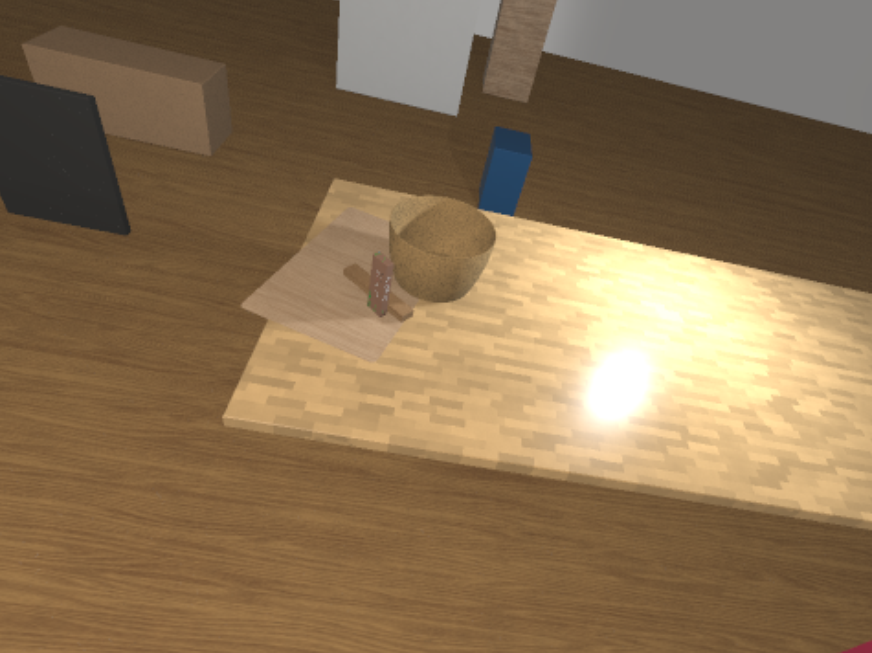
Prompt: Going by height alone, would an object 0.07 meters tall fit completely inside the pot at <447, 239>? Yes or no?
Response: yes

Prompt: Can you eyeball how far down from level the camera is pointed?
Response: approx. 44 degrees

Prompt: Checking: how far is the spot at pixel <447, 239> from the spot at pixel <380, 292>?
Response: approx. 0.29 meters

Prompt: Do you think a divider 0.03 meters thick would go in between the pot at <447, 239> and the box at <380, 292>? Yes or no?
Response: yes

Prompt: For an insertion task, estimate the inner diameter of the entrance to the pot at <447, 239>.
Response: approx. 0.23 meters

